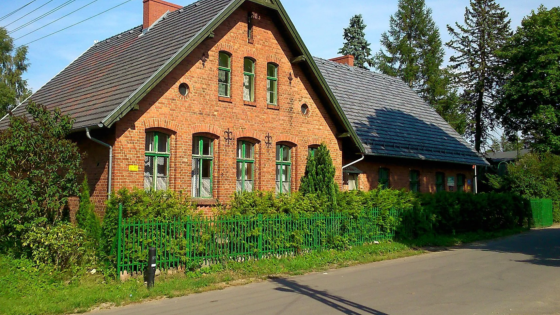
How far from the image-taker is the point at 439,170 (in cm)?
2782

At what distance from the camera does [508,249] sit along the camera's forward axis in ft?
62.7

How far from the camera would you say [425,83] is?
50.7m

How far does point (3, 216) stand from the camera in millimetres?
11442

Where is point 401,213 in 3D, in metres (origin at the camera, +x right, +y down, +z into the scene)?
(4.47, 2.08, 19.64)

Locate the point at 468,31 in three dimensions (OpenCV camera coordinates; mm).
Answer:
(17505, -11727, 49502)

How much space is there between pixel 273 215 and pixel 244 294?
12.9 ft

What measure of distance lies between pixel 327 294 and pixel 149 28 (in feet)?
42.4

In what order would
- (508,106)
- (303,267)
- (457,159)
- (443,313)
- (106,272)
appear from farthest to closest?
(508,106) > (457,159) > (303,267) > (106,272) > (443,313)

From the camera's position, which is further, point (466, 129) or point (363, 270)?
point (466, 129)

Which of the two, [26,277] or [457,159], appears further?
[457,159]

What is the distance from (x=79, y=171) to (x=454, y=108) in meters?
42.8

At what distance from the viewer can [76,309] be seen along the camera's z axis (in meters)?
9.33

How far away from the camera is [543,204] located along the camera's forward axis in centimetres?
3075

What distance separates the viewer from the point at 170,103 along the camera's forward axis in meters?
14.8

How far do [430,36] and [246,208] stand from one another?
42127 millimetres

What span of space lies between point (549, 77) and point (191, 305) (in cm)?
3637

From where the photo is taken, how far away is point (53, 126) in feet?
39.8

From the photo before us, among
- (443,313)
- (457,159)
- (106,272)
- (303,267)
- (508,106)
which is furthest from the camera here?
(508,106)

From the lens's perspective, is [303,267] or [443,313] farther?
[303,267]

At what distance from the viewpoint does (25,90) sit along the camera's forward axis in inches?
1805

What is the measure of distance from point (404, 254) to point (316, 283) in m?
6.15

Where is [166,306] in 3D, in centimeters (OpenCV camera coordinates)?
(-214, 280, 974)
